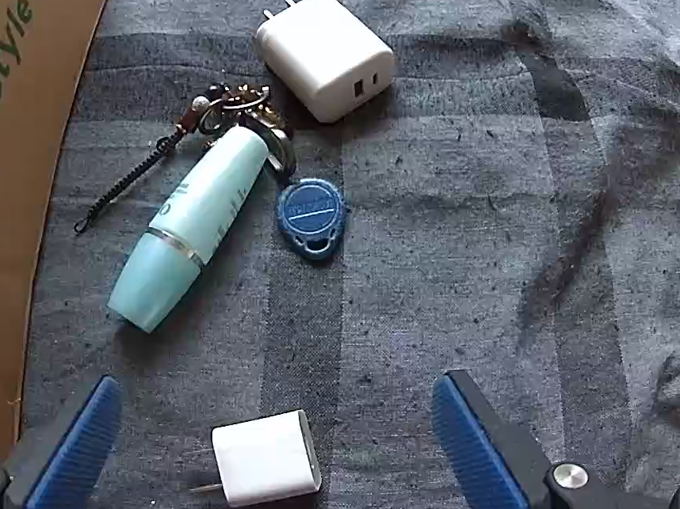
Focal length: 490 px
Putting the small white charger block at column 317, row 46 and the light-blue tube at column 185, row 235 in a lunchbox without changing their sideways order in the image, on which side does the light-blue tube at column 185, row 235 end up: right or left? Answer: Left.
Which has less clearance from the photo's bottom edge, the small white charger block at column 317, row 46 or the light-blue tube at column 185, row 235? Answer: The light-blue tube.
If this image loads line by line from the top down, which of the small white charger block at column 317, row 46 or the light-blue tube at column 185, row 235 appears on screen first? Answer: The small white charger block.
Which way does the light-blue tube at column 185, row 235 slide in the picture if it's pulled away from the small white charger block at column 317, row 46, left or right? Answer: Left.
